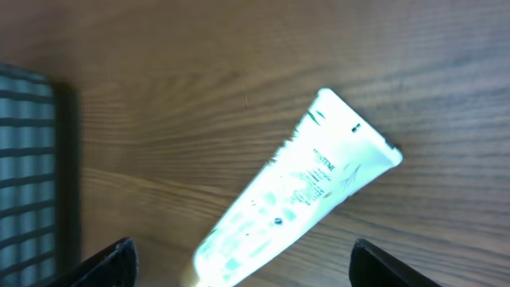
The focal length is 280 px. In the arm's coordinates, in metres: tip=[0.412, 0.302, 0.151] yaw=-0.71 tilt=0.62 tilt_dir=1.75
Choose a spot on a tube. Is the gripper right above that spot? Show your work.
Tube: pixel (335, 154)
Where the gripper would land: (328, 189)
Offset right in the image: about 0.005 m
Offset up in the image: about 0.027 m
Image right, in the arm's axes = (cos(yaw), sin(yaw)) = (cos(-0.71), sin(-0.71)) = (0.758, -0.652)
Image up, in the arm's axes = (-sin(yaw), cos(yaw)) = (0.652, 0.758)
Move = offset right * image right + offset up * image up = 0.005 * (0.758, -0.652) + 0.027 * (0.652, 0.758) = (0.021, 0.017) m
Goal = tip + move = (0.412, 0.302) + (0.021, 0.017) = (0.433, 0.319) m
Length of the move = sqrt(0.021^2 + 0.017^2) = 0.027 m
Lined up (within 0.02 m)? 0.027 >= 0.02, so no
